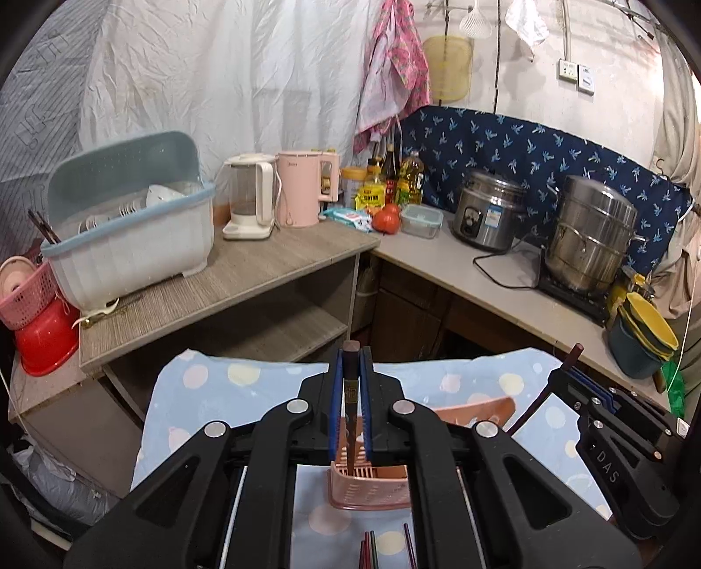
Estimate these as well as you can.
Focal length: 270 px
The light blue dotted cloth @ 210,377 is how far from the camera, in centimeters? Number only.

35.9

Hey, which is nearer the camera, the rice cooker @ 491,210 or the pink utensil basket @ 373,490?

pink utensil basket

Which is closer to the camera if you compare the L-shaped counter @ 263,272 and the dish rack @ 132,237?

dish rack

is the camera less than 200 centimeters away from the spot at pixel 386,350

yes

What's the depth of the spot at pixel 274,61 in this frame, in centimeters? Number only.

63.7

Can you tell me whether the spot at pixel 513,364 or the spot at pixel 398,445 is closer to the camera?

spot at pixel 398,445

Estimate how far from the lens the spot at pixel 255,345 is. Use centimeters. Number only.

82.8

